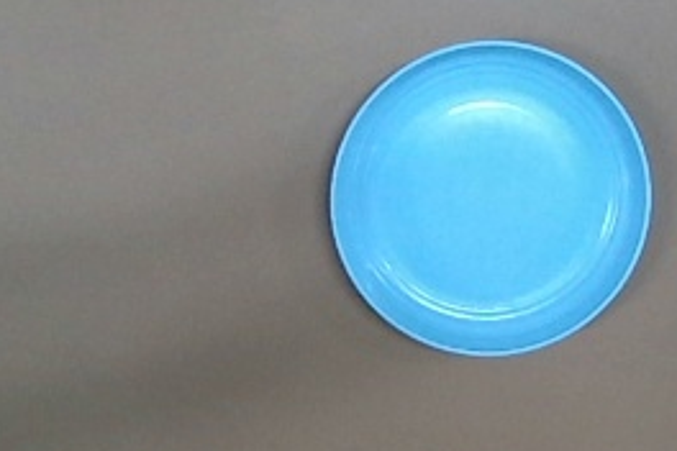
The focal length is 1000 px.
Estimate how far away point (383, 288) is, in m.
0.626
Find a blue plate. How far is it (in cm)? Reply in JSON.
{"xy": [493, 198], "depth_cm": 63.1}
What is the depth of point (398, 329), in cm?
64.6
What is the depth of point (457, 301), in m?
0.638
